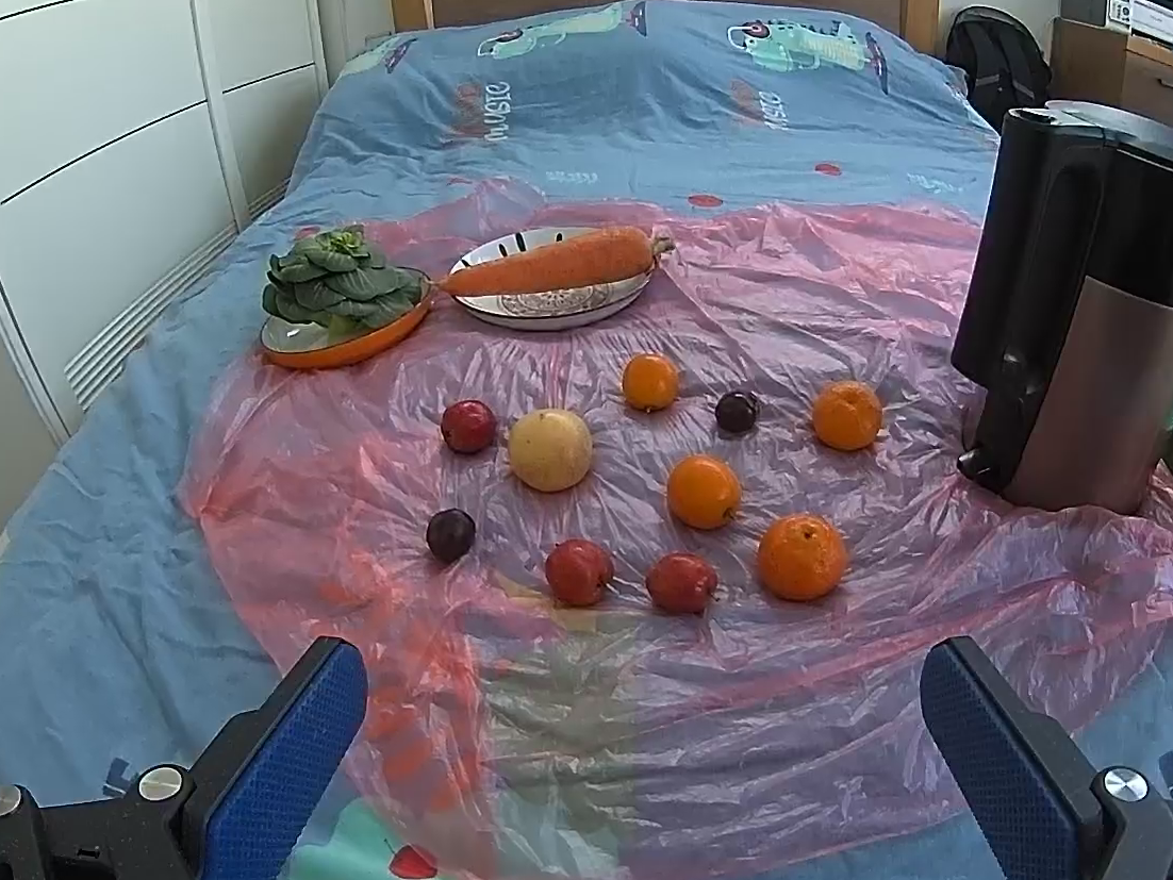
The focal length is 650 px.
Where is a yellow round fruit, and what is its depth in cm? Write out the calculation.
Location: (549, 448)
Endpoints: (550, 408), (550, 492)
Size in pixels = 492 - 408 = 84 px
Actual size ≈ 4.9 cm
Distance from the camera = focal length × actual size / size in pixels = 650 × 4.9 / 84 = 37.9 cm
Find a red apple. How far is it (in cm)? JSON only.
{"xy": [466, 424], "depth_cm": 40.4}
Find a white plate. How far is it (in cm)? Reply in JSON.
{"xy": [573, 309], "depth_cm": 55.2}
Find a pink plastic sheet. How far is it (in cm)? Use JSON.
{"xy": [567, 756], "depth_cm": 25.7}
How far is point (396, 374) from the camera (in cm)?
47.7
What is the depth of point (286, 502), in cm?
36.6
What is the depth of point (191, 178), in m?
1.03
